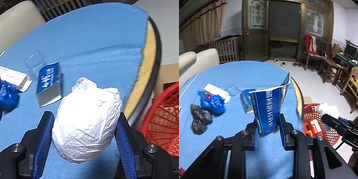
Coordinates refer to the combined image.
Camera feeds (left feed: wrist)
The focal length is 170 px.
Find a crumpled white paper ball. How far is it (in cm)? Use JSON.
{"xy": [87, 124], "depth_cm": 10.0}
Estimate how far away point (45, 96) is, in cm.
34.1
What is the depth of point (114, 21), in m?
0.498
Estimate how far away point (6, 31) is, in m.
0.961
